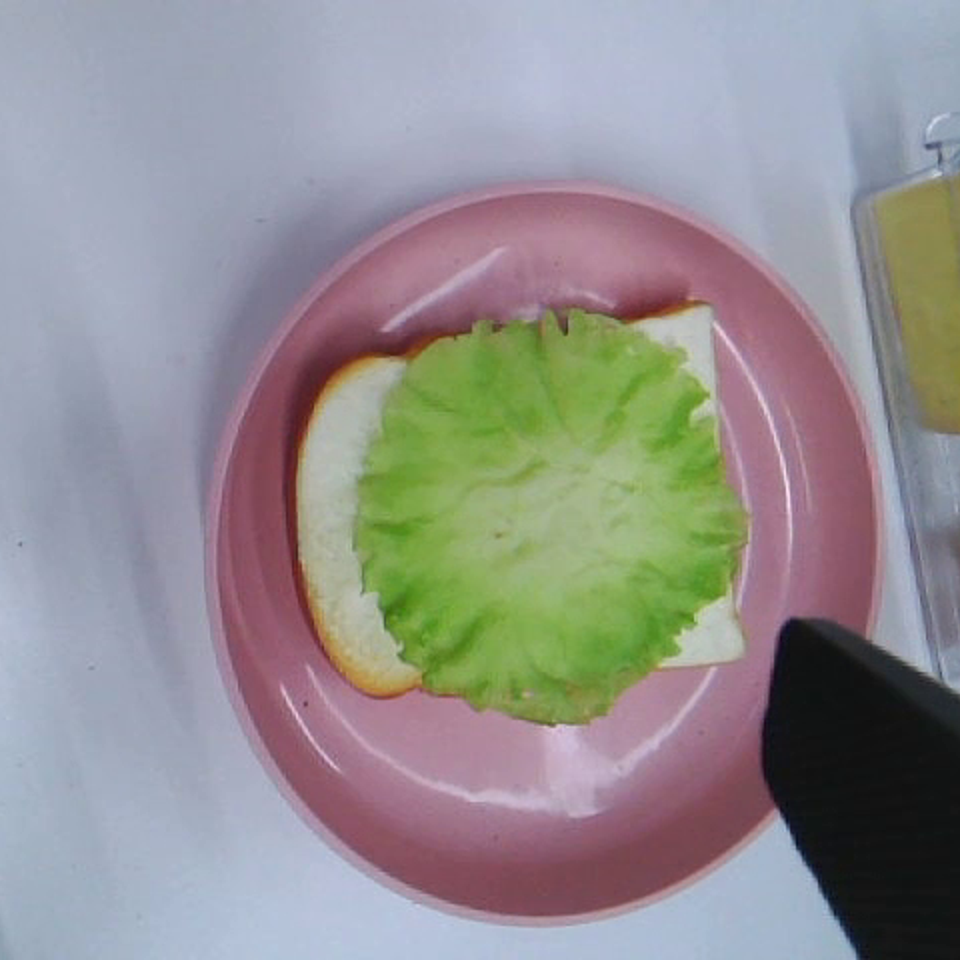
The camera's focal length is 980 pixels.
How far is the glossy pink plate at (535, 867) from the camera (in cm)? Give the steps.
Physical size: about 20.4 cm
Opposite edges: (366, 864), (707, 226)
Size in pixels = sqrt((707 - 366)^2 + (864 - 226)^2) = 723 px
Depth = focal length * physical size / size in pixels = 980 * 20.4 / 723 = 27.7 cm
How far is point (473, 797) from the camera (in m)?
0.300
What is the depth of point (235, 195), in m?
0.284
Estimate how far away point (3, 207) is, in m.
0.268
